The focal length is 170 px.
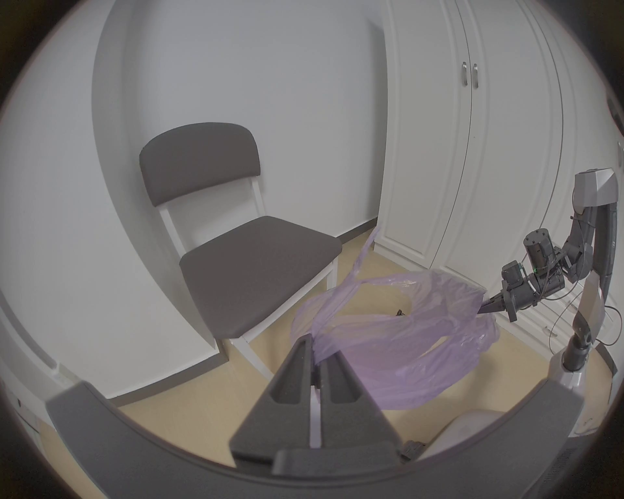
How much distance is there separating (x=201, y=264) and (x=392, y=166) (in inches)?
37.00

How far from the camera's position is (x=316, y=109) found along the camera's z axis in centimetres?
64.4

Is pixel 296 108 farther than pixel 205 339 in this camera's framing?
Yes

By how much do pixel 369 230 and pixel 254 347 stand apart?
1.201m

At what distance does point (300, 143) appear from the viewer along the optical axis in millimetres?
689

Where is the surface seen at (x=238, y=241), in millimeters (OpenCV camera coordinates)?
(-227, -26, 493)

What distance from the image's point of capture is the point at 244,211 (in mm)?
676

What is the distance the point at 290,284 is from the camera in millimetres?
345

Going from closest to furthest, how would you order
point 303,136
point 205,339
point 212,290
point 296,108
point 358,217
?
point 212,290 < point 205,339 < point 296,108 < point 303,136 < point 358,217

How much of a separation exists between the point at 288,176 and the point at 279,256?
0.476m

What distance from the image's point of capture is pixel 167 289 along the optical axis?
14.64 inches

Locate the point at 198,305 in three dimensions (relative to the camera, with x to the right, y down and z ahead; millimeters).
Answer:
(-239, 117, 302)

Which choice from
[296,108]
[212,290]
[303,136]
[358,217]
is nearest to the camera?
[212,290]

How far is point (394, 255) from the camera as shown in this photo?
1009 mm

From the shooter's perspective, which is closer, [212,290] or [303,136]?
[212,290]

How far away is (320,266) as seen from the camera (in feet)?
1.313

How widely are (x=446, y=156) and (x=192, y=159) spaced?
0.953 meters

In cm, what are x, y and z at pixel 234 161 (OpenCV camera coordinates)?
(-26.0, -29.8, 49.5)

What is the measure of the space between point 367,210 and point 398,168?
20.32 inches

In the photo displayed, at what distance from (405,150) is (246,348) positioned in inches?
38.95

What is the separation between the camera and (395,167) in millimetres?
766

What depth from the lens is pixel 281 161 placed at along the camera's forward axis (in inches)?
26.72

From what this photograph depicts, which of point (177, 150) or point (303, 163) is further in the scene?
point (303, 163)
